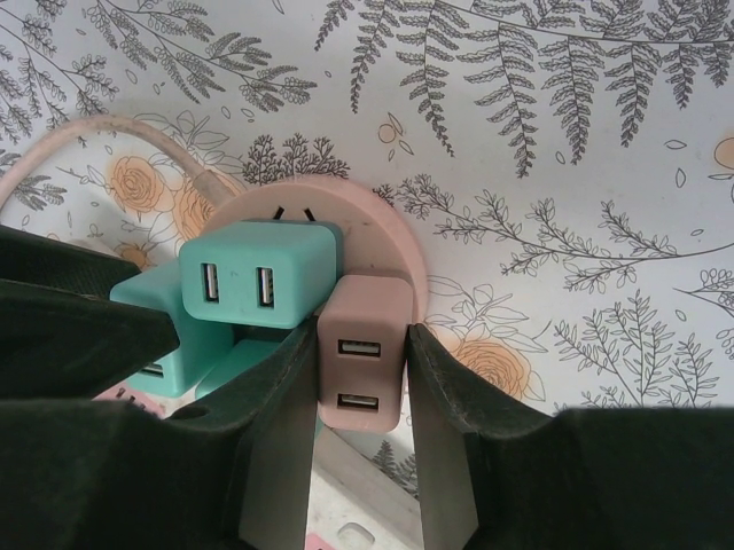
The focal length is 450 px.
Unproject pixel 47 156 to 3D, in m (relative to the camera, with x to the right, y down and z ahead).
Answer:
(-0.161, -0.059, 0.224)

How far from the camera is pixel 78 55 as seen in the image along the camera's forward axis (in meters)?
0.204

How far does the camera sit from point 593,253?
7.08 inches

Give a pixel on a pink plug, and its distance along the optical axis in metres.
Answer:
[361,350], 0.132 metres

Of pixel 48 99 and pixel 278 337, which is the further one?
pixel 48 99

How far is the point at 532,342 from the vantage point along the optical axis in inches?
7.72

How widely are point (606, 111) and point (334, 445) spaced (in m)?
0.188

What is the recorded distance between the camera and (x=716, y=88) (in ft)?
0.507

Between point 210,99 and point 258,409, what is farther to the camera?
point 210,99

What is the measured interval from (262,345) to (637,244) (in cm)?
15.1

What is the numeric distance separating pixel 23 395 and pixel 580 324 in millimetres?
194

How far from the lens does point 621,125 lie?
0.539 feet

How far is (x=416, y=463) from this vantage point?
8.7 centimetres

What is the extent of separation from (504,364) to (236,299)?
0.413 ft

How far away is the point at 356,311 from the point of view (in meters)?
0.131

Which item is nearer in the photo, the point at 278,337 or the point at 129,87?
the point at 278,337

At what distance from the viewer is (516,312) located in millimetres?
194

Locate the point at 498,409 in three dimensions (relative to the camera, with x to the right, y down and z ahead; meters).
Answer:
(0.022, 0.024, 0.078)
